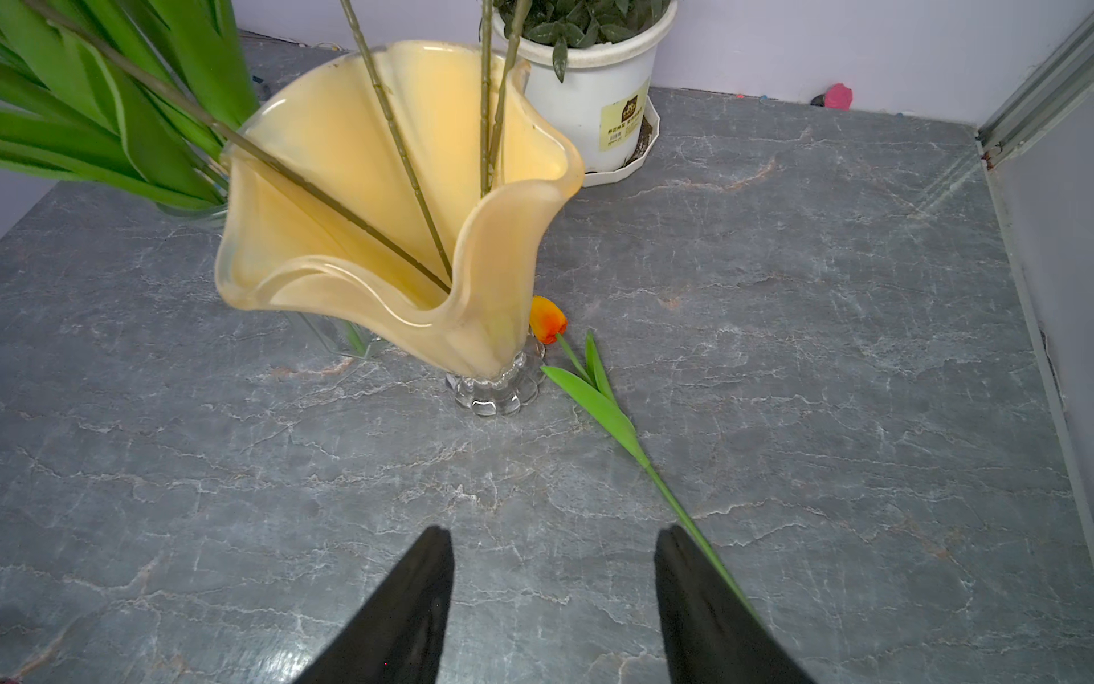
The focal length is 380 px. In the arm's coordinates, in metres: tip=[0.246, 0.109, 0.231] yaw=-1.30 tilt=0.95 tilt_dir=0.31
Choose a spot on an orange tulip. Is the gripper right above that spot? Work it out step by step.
Orange tulip: at (547, 320)
Spot straight below the gripper: (565, 549)
Gap right in the image ≈ -0.014 m
Gap up in the image ≈ 0.168 m
Image right, in the arm's axes = (cos(yaw), sin(yaw)) = (cos(-1.30), sin(-1.30)) = (0.267, -0.964)
Image up, in the arm's axes = (-sin(yaw), cos(yaw)) = (0.964, 0.267)
Move = gap right × image right + gap up × image up = -0.014 × (0.267, -0.964) + 0.168 × (0.964, 0.267) = (0.158, 0.058) m
Goal = tip + move = (0.246, 0.109) + (0.158, 0.058) = (0.404, 0.167) m
Length of the move = √(0.158² + 0.058²) = 0.168 m
Lined up (within 0.02 m)? 0.168 ≥ 0.02, so no
